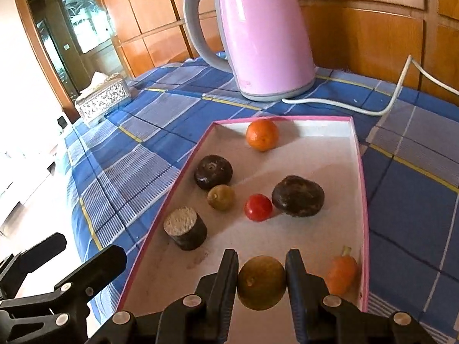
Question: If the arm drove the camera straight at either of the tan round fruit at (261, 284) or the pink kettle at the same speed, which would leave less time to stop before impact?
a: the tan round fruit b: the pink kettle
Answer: a

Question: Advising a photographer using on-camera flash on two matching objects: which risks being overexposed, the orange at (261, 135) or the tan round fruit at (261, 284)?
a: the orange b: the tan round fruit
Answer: b

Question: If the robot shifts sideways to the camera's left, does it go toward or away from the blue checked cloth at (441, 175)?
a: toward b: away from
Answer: b

